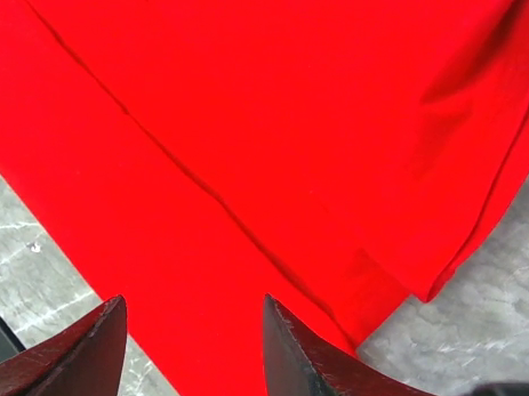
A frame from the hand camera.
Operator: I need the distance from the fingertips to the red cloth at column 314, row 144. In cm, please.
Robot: 10.8 cm
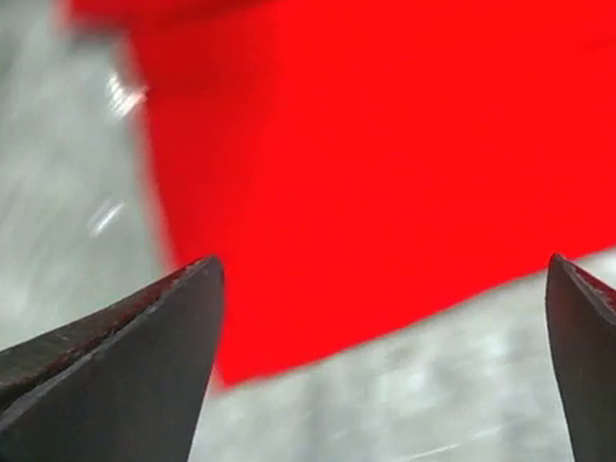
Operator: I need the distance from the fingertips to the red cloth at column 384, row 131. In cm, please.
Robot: 14.7 cm
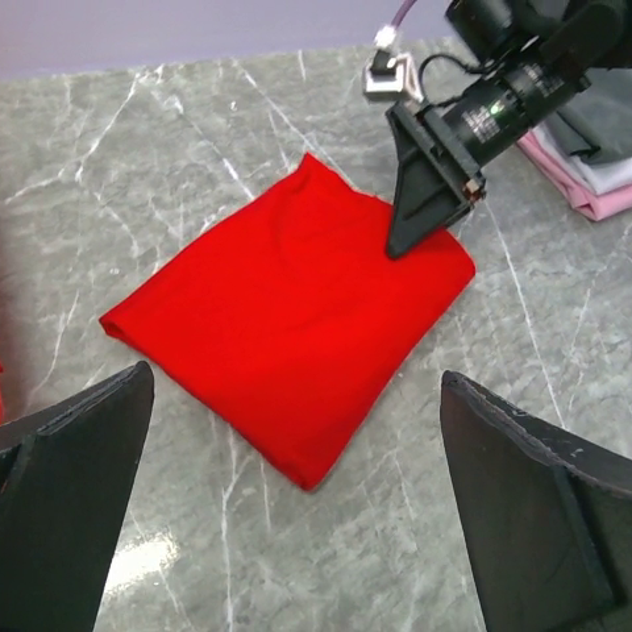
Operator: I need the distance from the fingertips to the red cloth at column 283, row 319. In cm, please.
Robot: 27.2 cm
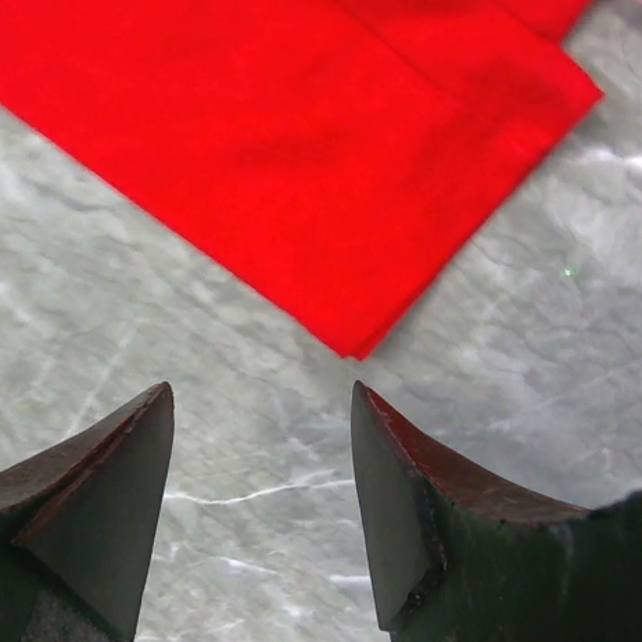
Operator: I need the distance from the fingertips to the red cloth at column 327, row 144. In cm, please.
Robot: 7.8 cm
